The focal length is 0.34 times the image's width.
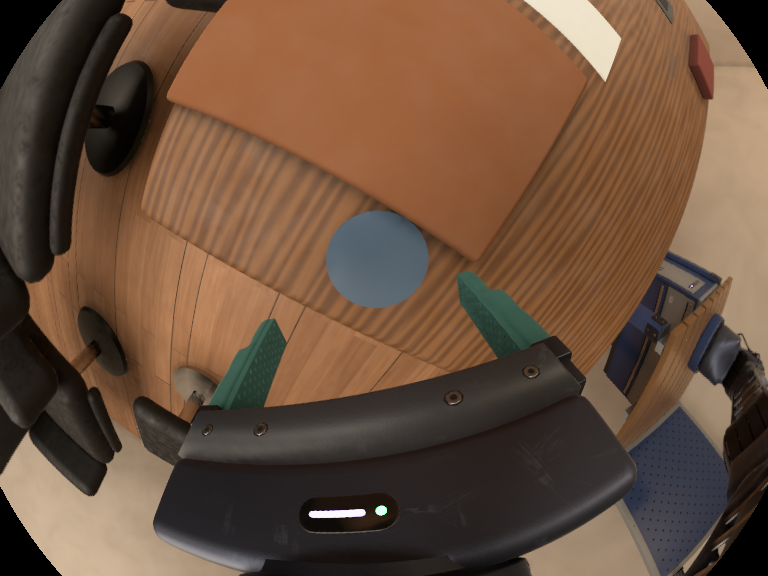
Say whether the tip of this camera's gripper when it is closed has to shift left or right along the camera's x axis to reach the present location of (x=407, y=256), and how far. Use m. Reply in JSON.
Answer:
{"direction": "right", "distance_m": 0.028}

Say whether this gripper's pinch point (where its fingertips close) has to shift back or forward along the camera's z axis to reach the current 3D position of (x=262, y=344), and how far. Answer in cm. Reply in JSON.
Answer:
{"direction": "back", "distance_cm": 2.6}

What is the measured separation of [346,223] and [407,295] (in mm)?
76

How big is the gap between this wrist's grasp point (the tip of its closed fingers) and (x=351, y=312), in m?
0.069

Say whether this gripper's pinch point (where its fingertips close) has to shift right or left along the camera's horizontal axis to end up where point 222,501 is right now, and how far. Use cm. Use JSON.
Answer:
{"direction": "left", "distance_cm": 2.6}

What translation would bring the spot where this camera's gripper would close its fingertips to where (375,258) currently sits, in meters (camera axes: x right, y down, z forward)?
(0.004, -0.036, 0.047)

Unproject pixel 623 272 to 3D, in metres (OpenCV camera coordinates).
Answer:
(0.299, -0.019, 0.227)

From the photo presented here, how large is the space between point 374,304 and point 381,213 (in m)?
0.075

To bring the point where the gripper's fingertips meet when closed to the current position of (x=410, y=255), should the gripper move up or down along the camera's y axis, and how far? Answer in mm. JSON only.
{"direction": "up", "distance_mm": 39}

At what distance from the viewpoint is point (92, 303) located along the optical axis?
39.13 inches

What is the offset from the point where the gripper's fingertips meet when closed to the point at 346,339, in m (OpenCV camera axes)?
(-0.167, 0.230, 1.057)

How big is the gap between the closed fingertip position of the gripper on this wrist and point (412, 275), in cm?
6.8

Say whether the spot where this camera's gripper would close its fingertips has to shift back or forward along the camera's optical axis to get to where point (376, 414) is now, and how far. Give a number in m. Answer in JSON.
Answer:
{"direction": "back", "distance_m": 0.095}

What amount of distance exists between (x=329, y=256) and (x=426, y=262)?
0.248ft

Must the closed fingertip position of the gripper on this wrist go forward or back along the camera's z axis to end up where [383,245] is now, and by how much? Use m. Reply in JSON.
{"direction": "forward", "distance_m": 0.043}

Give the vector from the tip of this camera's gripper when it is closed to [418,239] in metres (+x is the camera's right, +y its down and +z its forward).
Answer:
(0.037, -0.051, 0.043)

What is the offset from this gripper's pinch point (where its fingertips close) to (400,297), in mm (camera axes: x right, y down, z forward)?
(24, -6, 62)

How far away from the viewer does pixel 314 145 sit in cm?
15.2

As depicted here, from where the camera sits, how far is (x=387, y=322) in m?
0.225

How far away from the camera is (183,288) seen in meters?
1.032
